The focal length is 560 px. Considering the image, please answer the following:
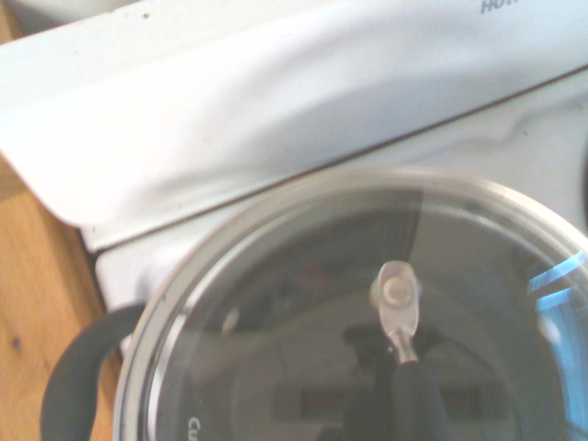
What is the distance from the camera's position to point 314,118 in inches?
10.61

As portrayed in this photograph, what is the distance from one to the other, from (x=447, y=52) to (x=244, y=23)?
10.4 cm

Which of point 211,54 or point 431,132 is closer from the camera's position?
point 211,54

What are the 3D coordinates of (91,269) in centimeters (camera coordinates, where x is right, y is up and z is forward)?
(-10.9, -2.9, 30.0)

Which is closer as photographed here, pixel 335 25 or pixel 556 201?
pixel 335 25

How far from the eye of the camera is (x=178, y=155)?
255 millimetres

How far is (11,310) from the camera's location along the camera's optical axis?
0.925ft

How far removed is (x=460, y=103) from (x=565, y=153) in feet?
0.236

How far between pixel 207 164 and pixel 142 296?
3.23 inches

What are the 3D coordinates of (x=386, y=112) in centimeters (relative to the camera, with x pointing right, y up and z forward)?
(4.7, 5.3, 28.9)

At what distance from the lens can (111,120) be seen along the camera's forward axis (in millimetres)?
225

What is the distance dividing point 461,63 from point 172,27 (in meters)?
0.143

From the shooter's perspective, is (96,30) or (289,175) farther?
(289,175)

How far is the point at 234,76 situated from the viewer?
23.0 centimetres

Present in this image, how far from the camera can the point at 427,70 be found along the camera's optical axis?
272 millimetres

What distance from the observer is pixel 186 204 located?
0.295m

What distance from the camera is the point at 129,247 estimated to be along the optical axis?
0.992 feet

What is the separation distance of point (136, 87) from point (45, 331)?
0.136 meters

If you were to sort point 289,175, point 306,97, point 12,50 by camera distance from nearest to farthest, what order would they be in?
point 12,50
point 306,97
point 289,175

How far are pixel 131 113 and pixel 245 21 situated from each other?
59 millimetres

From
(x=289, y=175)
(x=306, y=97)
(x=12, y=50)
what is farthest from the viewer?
(x=289, y=175)

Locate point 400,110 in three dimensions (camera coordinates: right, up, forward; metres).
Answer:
(0.055, 0.055, 0.292)

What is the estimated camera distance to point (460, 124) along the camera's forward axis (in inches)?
12.89
